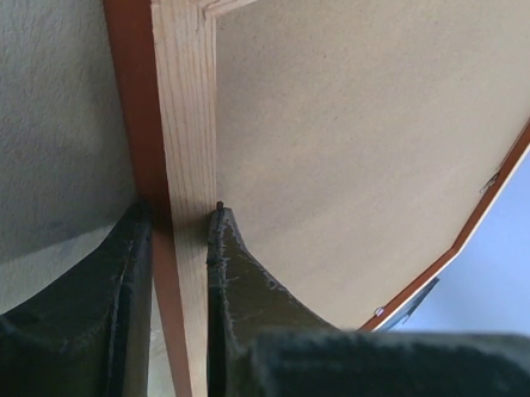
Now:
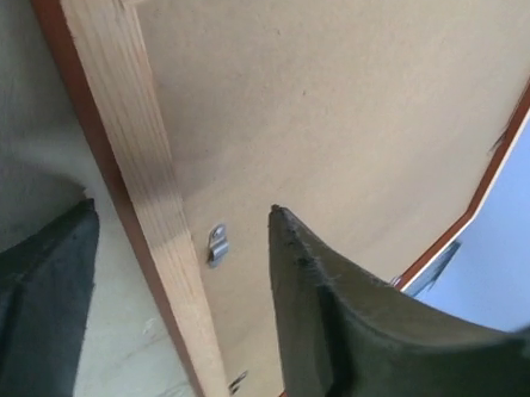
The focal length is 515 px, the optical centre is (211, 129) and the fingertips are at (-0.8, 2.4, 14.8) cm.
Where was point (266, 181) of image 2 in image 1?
[286, 202]
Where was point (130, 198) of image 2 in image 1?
[174, 207]
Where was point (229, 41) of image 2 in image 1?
[281, 60]
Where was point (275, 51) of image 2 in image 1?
[318, 74]
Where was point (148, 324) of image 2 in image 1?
[153, 336]
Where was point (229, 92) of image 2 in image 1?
[271, 110]
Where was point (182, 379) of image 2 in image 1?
[171, 395]
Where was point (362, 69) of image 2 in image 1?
[386, 100]
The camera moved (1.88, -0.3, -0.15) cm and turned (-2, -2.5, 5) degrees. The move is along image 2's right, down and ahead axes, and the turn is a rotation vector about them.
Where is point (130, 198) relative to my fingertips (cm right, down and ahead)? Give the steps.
Same point in image 1: (174, 207)
Lens distortion: small
Without the rotation = (174, 207) rotated by (2, 2.5, -5) degrees = (203, 191)
Disparity in x = 203 - 130 = 73 px
Pixels from centre = 203 - 211 = -8 px
Depth = (focal length × move right - pixels from centre × move ahead) / disparity = (515 × 1.88 - (-8) × (-0.15)) / 73 = (968.2 - 1.2) / 73 = 967 / 73 = 13.2 cm
Right of the camera = (x - centre x) × depth / focal length = (130 - 211) × 13.2 / 515 = -2.1 cm
Down from the camera = (y - centre y) × depth / focal length = (198 - 129) × 13.2 / 515 = 1.8 cm
Offset = (right, down, depth) - fingertips = (-2.1, 1.8, 13.2) - (-0.8, 2.4, 14.8) = (-1.3, -0.6, -1.6) cm
Is that point where the fingertips would close? maybe
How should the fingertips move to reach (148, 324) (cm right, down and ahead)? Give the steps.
Same point in image 1: (153, 336)
Lens distortion: small
Without the rotation = (153, 336) rotated by (2, 2.5, -5) degrees = (193, 318)
Disparity in x = 193 - 148 = 45 px
Pixels from centre = 193 - 211 = -18 px
Depth = (focal length × move right - pixels from centre × move ahead) / disparity = (515 × 1.88 - (-18) × (-0.15)) / 45 = (968.2 - 2.7) / 45 = 965.5 / 45 = 21.5 cm
Right of the camera = (x - centre x) × depth / focal length = (148 - 211) × 21.5 / 515 = -2.6 cm
Down from the camera = (y - centre y) × depth / focal length = (324 - 129) × 21.5 / 515 = 8.1 cm
Offset = (right, down, depth) - fingertips = (-2.6, 8.1, 21.5) - (-0.8, 2.4, 14.8) = (-1.8, 5.7, 6.7) cm
Is that point where the fingertips would close? no
